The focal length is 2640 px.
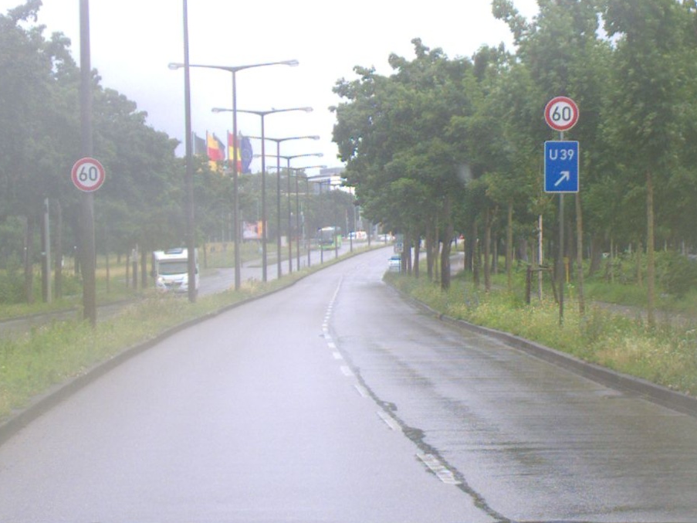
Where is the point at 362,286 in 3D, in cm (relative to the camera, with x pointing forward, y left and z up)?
(4702, -25, -46)

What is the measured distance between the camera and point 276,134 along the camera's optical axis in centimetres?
4695

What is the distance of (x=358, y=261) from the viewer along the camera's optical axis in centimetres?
4718

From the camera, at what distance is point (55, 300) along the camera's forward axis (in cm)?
4683

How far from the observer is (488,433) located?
47.2m

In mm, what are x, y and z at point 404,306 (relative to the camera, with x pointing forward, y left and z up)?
(47038, -993, -793)

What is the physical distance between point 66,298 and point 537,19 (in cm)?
1082

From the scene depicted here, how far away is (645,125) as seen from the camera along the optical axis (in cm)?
4077

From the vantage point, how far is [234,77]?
154 feet

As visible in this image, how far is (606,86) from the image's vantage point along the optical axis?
49.2 meters

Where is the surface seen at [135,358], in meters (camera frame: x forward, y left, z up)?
(39.35, 3.18, -1.42)

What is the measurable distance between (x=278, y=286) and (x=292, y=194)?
165cm

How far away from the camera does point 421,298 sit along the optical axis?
1852 inches

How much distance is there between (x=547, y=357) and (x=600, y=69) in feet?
19.0

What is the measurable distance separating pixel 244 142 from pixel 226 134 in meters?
0.35

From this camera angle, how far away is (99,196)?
46.8m
